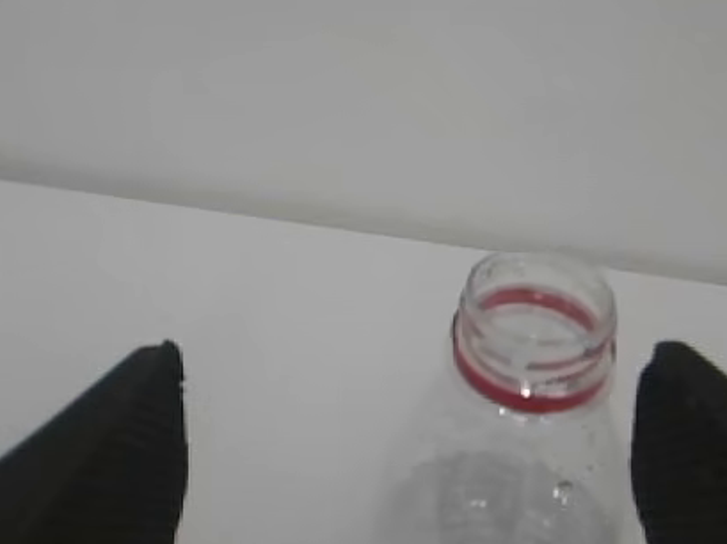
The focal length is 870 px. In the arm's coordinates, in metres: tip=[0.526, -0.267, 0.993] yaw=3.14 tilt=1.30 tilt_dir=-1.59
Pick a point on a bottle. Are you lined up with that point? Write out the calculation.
Bottle: at (500, 543)
Spot straight below the gripper: below the image
Offset right in the image ~ 0.027 m
Offset up in the image ~ 0.021 m
Image right, in the arm's axes = (cos(yaw), sin(yaw)) = (cos(3.14), sin(3.14)) = (-1.000, 0.002)
Image up, in the arm's axes = (-sin(yaw), cos(yaw)) = (-0.002, -1.000)
Move = offset right * image right + offset up * image up = 0.027 * (-1.000, 0.002) + 0.021 * (-0.002, -1.000) = (-0.027, -0.021) m
Goal = tip + move = (0.526, -0.267) + (-0.027, -0.021) = (0.499, -0.288) m
Length of the move = sqrt((-0.027)**2 + (-0.021)**2) = 0.034 m
Lined up (within 0.02 m)? 0.034 >= 0.02, so no
